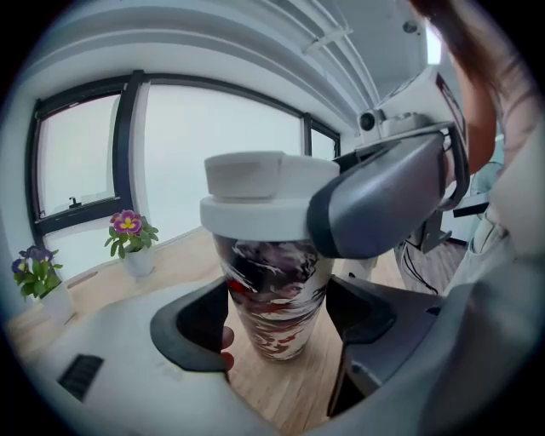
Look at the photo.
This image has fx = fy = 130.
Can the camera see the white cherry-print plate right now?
nope
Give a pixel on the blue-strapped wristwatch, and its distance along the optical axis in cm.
no blue-strapped wristwatch visible
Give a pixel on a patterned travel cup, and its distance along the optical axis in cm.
(x=274, y=276), 6.3cm
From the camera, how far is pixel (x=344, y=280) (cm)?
around 8.5cm
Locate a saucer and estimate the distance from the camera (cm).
saucer not found
